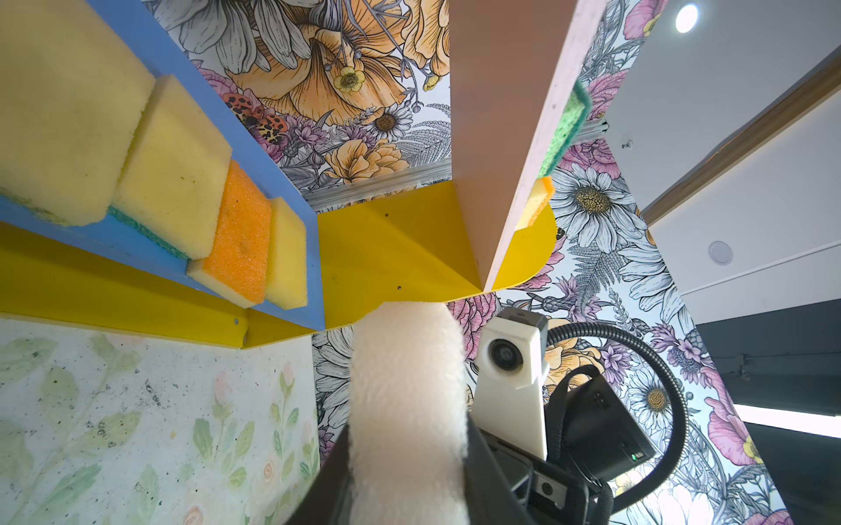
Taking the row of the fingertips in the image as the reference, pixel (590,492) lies below it.
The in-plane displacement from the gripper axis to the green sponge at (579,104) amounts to 9.3 centimetres right and 8.3 centimetres up.
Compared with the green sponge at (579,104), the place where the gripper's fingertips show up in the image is lower.
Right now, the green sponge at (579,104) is 16.7 centimetres from the gripper tips.
